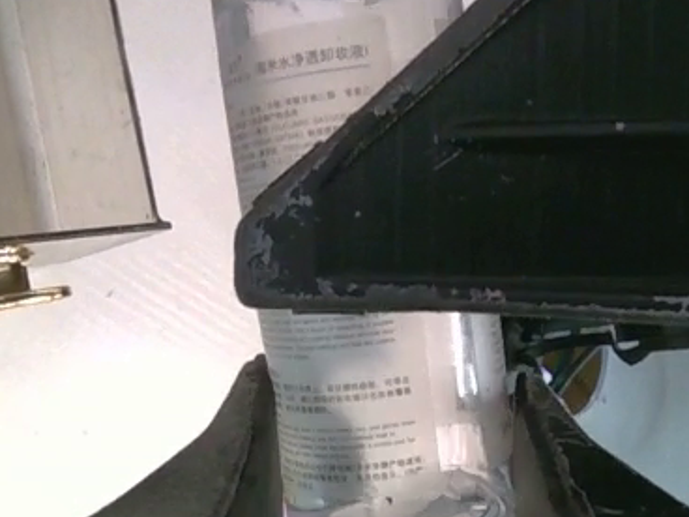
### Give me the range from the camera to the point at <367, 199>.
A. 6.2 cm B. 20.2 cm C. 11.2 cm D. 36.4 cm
C

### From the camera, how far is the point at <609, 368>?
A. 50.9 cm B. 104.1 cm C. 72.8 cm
A

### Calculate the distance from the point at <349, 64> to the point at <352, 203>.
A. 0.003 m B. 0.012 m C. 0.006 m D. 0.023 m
D

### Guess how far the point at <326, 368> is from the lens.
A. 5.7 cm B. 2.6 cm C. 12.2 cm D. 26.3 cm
C

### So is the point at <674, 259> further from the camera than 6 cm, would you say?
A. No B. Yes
B

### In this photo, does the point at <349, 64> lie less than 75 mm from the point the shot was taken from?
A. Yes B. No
B

